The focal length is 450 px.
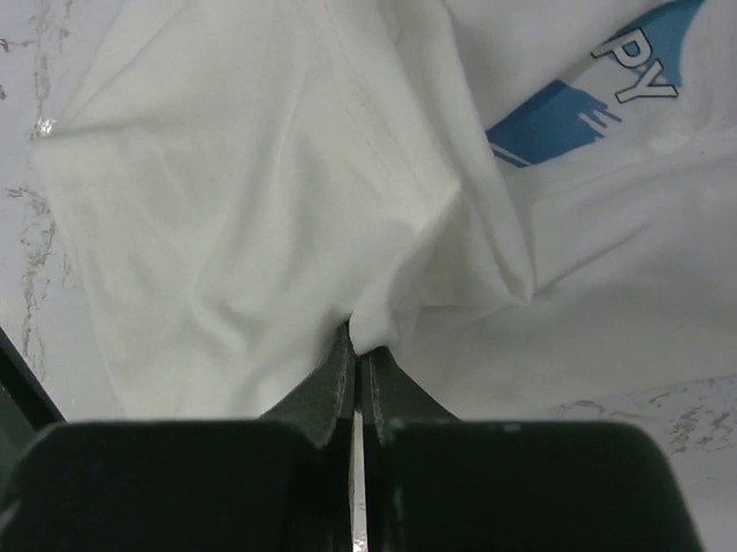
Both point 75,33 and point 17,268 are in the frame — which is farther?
point 17,268

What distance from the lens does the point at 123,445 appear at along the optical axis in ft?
0.108

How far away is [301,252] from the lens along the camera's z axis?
15.0cm

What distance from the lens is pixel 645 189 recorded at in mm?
120

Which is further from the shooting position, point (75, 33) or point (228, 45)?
point (75, 33)

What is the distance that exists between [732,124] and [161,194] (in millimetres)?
183

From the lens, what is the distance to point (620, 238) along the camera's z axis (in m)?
0.125

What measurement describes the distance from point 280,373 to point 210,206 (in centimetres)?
6.8

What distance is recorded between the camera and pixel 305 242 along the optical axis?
0.149 meters

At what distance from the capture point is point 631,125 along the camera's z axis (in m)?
0.125

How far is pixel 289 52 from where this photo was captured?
14.6 cm

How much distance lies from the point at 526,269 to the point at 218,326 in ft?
0.363

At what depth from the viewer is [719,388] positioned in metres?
0.133

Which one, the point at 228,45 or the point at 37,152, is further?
the point at 37,152

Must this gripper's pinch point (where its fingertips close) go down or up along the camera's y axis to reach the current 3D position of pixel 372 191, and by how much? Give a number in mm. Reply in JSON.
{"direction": "up", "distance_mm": 47}

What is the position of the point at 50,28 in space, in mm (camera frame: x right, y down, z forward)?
(-149, -117, 210)

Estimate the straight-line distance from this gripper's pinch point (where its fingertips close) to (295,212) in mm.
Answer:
47

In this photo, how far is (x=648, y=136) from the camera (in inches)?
4.85

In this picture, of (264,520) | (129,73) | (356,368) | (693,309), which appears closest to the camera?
(264,520)

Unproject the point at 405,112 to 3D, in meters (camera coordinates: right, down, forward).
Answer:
(0.011, -0.047, 0.129)

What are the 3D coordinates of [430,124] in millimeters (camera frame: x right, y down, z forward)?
(18, -43, 127)

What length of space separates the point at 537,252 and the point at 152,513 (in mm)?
123

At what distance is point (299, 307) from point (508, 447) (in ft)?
0.402

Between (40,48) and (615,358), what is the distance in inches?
11.17

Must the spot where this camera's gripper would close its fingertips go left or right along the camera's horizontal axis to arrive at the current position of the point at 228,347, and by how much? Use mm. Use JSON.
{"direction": "left", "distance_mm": 49}

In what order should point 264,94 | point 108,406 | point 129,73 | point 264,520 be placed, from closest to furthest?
point 264,520, point 264,94, point 129,73, point 108,406

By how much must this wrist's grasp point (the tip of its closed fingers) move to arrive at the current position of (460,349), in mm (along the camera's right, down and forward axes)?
(34, 4, 7)
